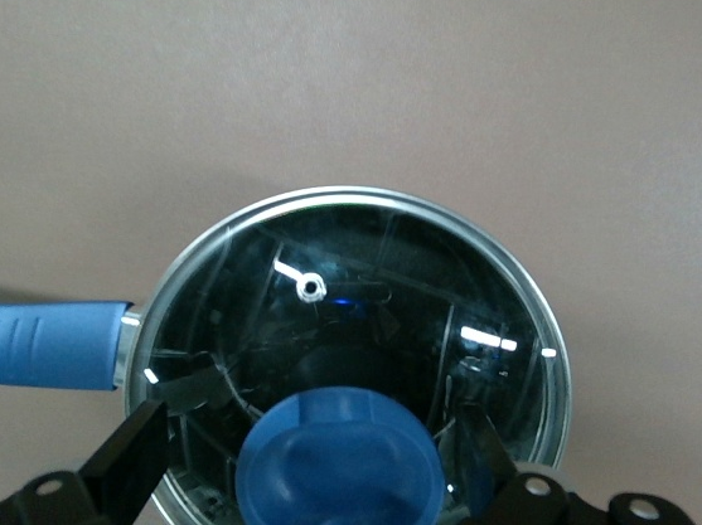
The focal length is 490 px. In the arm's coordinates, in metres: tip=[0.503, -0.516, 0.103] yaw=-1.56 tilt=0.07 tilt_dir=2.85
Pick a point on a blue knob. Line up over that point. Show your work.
Blue knob: at (340, 456)
Spot straight below the gripper: (313, 412)
Offset right in the image ≈ 0.010 m
Offset up in the image ≈ 0.003 m
Image right, in the arm's axes = (cos(yaw), sin(yaw)) = (cos(-1.56), sin(-1.56)) = (0.011, -1.000)
Image up, in the arm's axes = (-sin(yaw), cos(yaw)) = (1.000, 0.011)
Move = offset right × image right + offset up × image up = 0.010 × (0.011, -1.000) + 0.003 × (1.000, 0.011) = (0.003, -0.010) m
Goal = tip + move = (0.503, -0.516) + (0.003, -0.010) = (0.506, -0.526) m
Distance to move = √(0.003² + (-0.010)²) = 0.010 m
Lined up before moving (within 0.02 m)? 0.010 < 0.02, so yes
